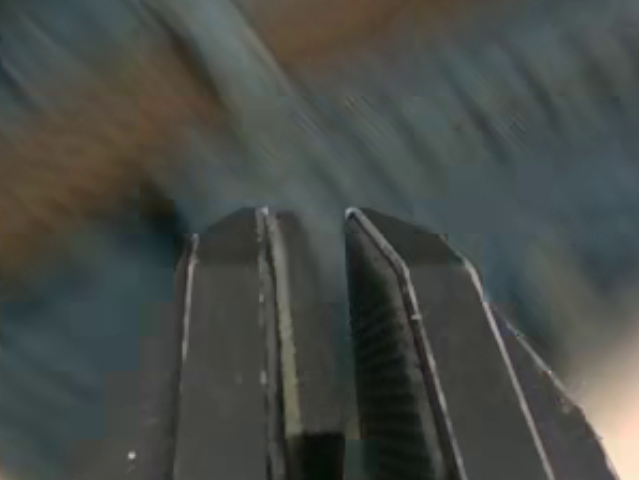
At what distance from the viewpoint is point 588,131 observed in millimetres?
147

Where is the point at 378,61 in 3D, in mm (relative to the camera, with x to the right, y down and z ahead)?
(10, -33, 154)

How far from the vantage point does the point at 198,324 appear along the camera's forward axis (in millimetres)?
68

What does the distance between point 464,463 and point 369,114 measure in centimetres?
9.6

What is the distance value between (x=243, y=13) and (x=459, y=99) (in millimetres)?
46

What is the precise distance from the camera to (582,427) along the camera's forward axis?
65mm

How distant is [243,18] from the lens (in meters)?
0.16

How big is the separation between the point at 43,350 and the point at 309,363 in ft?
0.26

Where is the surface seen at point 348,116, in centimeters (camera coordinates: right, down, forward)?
(0.5, -2.2, 14.8)

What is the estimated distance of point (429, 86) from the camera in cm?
15.2

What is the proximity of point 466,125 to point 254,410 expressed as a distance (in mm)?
98

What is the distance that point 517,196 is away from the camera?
0.461ft

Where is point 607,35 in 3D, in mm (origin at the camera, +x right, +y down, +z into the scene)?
(53, -38, 156)

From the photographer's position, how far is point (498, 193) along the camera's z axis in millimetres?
141

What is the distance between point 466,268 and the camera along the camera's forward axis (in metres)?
0.08

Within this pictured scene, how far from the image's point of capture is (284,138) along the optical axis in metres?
0.14
